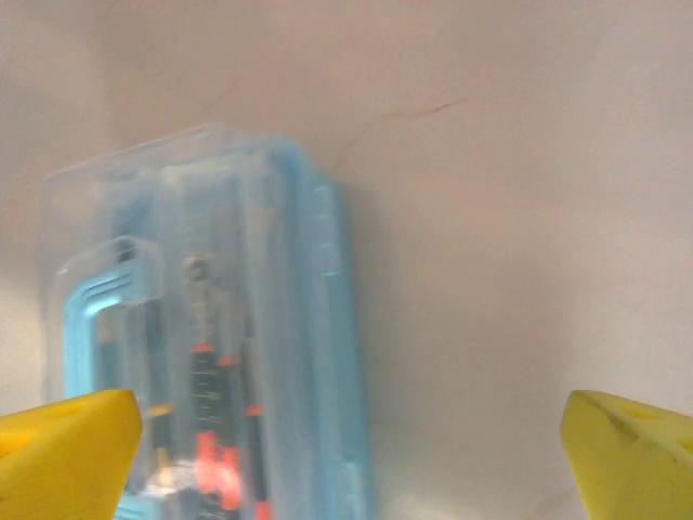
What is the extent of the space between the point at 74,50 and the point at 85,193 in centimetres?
14.9

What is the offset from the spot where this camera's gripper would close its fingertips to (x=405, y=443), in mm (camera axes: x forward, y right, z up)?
(182, 38, -86)

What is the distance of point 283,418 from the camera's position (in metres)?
0.247

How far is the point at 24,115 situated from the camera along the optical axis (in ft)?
1.452

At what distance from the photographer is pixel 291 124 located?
323mm

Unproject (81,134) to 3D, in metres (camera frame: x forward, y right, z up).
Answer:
(0.409, -0.255, 0.121)

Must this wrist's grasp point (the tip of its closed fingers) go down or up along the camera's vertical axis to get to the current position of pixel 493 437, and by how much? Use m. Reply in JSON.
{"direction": "down", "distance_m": 0.074}

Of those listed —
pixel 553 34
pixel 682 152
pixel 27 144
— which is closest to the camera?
pixel 682 152

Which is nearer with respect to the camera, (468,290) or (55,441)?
(55,441)

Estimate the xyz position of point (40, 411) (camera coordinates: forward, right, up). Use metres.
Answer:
(0.080, -0.057, -0.029)

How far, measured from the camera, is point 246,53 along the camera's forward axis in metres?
0.343

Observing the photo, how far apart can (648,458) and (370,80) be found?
28.4 cm

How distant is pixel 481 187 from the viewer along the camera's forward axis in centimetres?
27.0

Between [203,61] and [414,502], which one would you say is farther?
[203,61]

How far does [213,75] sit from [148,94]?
2.81 inches

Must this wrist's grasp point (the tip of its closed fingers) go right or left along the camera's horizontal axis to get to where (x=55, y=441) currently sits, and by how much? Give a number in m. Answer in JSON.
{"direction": "left", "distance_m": 0.049}

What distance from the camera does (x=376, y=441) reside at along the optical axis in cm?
28.2

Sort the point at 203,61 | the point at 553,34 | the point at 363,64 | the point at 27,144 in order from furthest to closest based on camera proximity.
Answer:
the point at 27,144
the point at 203,61
the point at 363,64
the point at 553,34

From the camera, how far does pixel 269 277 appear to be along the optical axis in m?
0.256

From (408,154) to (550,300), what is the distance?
129 millimetres

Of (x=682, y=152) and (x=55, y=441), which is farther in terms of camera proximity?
(x=682, y=152)

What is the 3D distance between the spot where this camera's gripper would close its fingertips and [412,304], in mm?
191

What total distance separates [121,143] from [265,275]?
0.236m

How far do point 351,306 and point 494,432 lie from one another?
0.392ft

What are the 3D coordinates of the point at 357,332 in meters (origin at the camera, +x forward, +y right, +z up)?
(0.292, 0.009, -0.049)

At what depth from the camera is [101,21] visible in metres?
0.408

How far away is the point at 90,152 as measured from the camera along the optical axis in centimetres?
40.3
